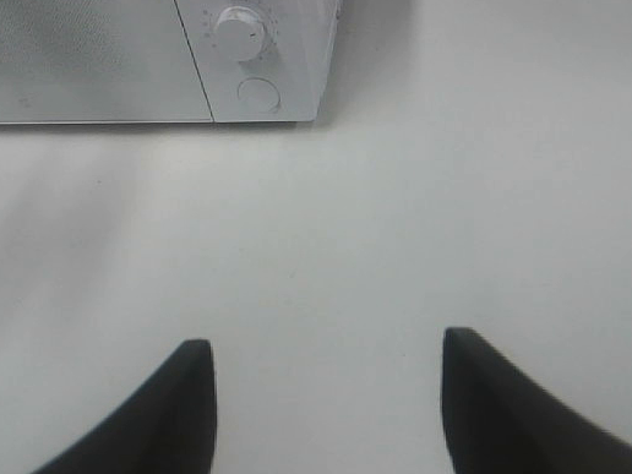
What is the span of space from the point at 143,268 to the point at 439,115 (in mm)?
277

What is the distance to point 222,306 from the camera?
0.430 metres

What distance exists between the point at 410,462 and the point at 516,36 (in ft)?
1.391

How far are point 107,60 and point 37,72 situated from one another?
6.4 centimetres

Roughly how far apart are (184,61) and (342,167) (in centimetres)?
15.0

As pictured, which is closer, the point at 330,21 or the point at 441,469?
the point at 441,469

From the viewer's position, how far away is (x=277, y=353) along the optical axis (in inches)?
15.87

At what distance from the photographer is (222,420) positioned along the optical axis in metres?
0.380

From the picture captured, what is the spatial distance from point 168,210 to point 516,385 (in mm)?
428

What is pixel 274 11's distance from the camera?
435 mm

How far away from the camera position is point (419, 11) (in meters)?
0.633

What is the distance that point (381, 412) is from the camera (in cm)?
37.1

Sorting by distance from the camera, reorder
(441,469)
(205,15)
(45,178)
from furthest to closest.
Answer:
(45,178), (205,15), (441,469)

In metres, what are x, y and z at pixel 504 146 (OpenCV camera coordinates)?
(0.153, -0.074, 0.498)

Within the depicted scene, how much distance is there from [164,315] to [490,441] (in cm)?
36.3

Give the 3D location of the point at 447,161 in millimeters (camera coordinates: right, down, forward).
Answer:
(107, -62, 494)

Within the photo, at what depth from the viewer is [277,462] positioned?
360mm

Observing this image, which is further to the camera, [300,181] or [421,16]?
[421,16]

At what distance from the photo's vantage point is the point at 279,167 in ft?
1.672

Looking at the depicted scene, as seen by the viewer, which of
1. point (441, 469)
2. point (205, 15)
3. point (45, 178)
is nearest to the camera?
point (441, 469)

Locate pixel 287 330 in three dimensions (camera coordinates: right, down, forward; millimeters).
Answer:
(-19, 62, 413)

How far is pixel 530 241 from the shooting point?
1.430ft

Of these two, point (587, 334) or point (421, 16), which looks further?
point (421, 16)
